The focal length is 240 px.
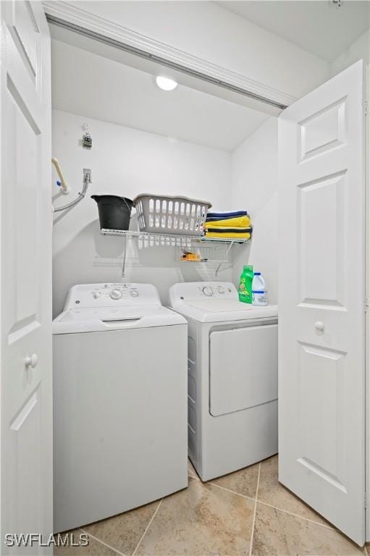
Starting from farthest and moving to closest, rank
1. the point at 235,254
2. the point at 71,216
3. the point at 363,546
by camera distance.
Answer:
1. the point at 235,254
2. the point at 71,216
3. the point at 363,546

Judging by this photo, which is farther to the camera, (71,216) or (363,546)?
(71,216)

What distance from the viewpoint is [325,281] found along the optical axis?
1.15 m

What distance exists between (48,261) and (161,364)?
751 mm

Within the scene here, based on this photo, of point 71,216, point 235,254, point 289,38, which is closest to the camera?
point 289,38

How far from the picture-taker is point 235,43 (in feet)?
4.00

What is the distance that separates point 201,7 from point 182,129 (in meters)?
0.96

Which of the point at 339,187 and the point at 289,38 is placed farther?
the point at 289,38

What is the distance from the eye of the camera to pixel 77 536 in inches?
44.6

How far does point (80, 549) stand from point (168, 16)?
242cm

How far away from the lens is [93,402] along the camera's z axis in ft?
3.79

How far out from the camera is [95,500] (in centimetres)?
117

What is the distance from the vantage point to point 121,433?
1.20 m

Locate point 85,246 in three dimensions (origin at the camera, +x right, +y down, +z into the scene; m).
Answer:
(-0.80, -0.26, 1.95)

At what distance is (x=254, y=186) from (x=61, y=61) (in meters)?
1.61

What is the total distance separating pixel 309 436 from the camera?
4.07 ft

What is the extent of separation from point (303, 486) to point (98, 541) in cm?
104

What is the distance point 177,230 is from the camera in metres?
1.82

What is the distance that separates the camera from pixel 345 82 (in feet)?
3.47

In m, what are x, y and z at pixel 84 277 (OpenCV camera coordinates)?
(-0.81, 0.00, 1.94)

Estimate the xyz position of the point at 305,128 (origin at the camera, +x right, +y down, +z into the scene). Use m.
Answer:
(0.62, -0.77, 1.24)

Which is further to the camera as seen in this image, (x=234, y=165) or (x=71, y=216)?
(x=234, y=165)

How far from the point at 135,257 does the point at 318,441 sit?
1.73 metres
